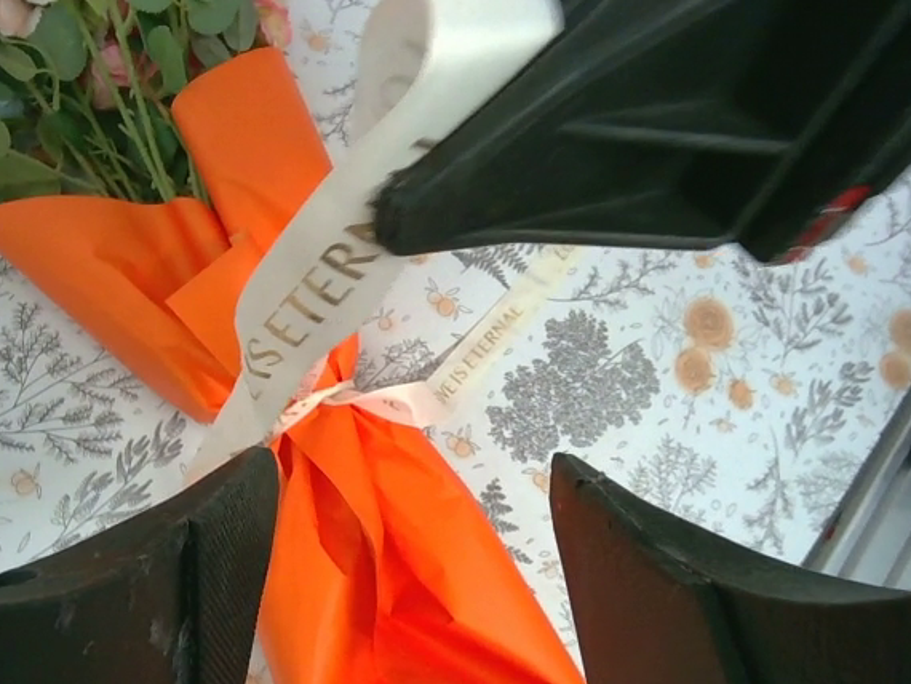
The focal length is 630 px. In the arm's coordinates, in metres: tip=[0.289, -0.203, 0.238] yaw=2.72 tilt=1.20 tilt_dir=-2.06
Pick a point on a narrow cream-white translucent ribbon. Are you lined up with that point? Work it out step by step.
Narrow cream-white translucent ribbon: at (435, 56)
Spot straight below the gripper: (357, 527)
Offset right in the picture ≈ -0.008 m, after correcting for the viewing angle (in raw pixels, the point is right of the landing spot)
Offset up in the picture ≈ 0.046 m
Picture right, in the arm's axes = (cos(yaw), sin(yaw)) = (cos(2.72), sin(2.72)) = (-0.912, 0.409)
Picture up, in the arm's axes = (-sin(yaw), cos(yaw)) = (-0.409, -0.912)
Move = offset right · picture right + offset up · picture up = -0.008 · (-0.912, 0.409) + 0.046 · (-0.409, -0.912) = (-0.012, -0.045) m
New position = tip + move = (0.289, -0.203) + (-0.012, -0.045) = (0.277, -0.248) m
Distance to move = √((-0.012)² + (-0.045)²) = 0.047 m
Lined up (within 0.02 m)? 0.047 ≥ 0.02, so no
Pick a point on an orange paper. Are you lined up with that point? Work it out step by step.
Orange paper: at (414, 651)
Spot straight below the gripper: (357, 527)
Offset right in the picture ≈ 0.032 m
Offset up in the picture ≈ -0.056 m
Picture right, in the arm's axes = (cos(yaw), sin(yaw)) = (cos(2.72), sin(2.72)) = (-0.912, 0.409)
Picture up, in the arm's axes = (-sin(yaw), cos(yaw)) = (-0.409, -0.912)
Move = offset right · picture right + offset up · picture up = 0.032 · (-0.912, 0.409) + (-0.056) · (-0.409, -0.912) = (-0.006, 0.064) m
New position = tip + move = (0.289, -0.203) + (-0.006, 0.064) = (0.283, -0.139) m
Distance to move = √((-0.006)² + 0.064²) = 0.064 m
Lined up (within 0.02 m)? 0.064 ≥ 0.02, so no
